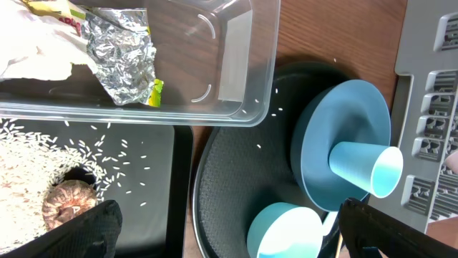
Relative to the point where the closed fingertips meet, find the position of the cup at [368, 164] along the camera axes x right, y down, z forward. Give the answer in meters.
(0.194, 0.015, 0.228)

